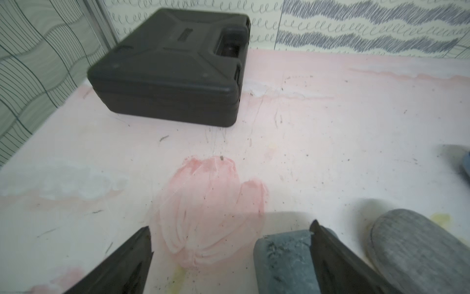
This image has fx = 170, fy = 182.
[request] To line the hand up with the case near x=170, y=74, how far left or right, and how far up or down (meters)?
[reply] 0.074 m left, 0.068 m up.
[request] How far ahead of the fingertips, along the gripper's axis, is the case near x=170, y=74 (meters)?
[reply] 0.151 m.
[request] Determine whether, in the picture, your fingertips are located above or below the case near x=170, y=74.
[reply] Below.
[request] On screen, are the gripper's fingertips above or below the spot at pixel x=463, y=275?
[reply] Above.
